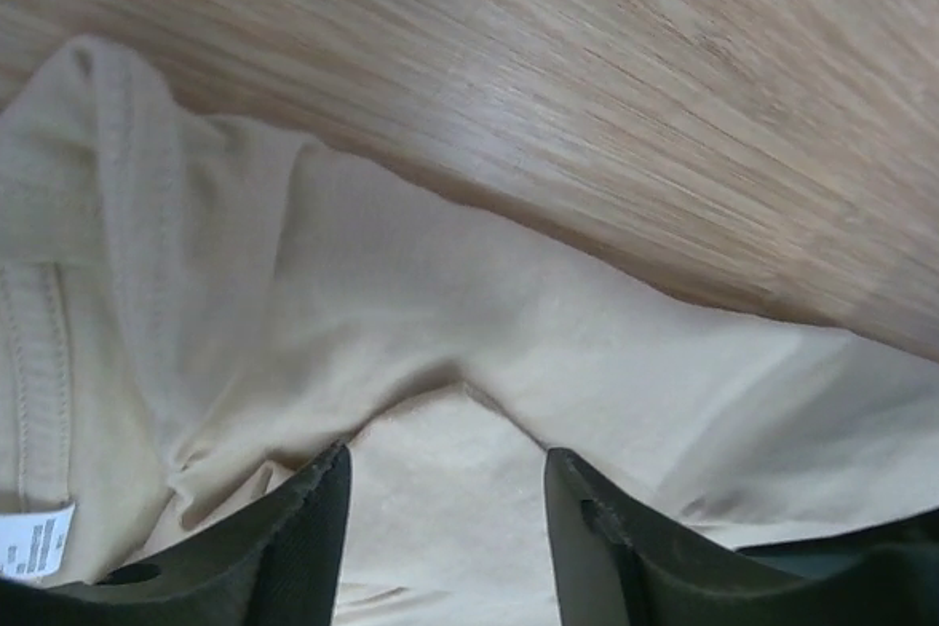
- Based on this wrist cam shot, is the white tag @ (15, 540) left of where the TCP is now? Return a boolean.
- True
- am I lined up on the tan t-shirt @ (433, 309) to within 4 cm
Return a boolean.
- True
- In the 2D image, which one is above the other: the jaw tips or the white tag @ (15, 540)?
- The jaw tips
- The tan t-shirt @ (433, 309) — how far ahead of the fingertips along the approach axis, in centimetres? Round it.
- About 3 cm
